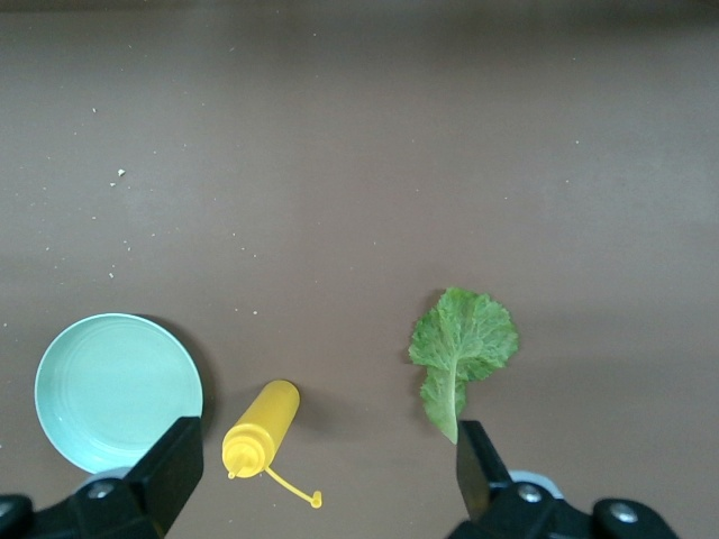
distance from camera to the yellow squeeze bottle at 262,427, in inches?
~15.6 inches
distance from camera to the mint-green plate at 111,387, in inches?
~20.6 inches
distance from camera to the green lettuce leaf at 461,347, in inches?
~19.5 inches
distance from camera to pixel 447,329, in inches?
~19.6 inches
